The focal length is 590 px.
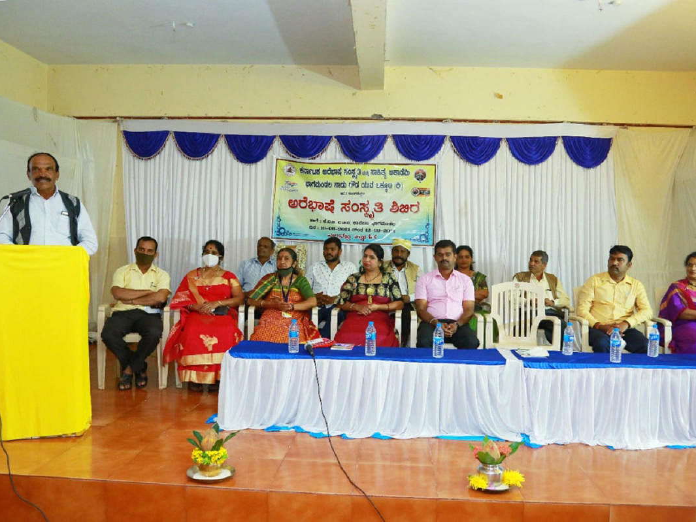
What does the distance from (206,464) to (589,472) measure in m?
1.99

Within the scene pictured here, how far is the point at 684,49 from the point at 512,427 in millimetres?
4655

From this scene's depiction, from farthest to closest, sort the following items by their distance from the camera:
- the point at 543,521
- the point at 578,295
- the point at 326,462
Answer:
the point at 578,295, the point at 326,462, the point at 543,521

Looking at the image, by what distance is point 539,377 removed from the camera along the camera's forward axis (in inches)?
140

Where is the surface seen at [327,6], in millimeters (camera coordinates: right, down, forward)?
(-177, -2226, 5168)

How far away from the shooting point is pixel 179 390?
488 cm

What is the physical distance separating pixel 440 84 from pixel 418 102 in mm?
316

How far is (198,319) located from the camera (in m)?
4.87

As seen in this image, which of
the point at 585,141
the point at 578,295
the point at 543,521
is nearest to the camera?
the point at 543,521

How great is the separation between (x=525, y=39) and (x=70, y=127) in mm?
4968

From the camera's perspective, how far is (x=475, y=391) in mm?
3596

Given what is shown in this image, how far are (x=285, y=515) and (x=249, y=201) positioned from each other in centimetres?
450

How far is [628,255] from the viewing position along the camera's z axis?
189 inches

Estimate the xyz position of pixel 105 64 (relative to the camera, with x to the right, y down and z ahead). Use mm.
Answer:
(-2823, -2292, 6924)

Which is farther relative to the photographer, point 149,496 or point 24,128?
point 24,128

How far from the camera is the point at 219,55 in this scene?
6.51 meters

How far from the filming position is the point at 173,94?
6.88 m

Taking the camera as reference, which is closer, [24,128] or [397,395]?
[397,395]

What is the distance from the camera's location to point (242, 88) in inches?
269

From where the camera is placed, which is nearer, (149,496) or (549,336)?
(149,496)

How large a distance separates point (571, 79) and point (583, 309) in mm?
3084

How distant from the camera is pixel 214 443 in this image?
2.93m

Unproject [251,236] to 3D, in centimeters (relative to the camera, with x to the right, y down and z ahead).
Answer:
(-110, -28, 677)
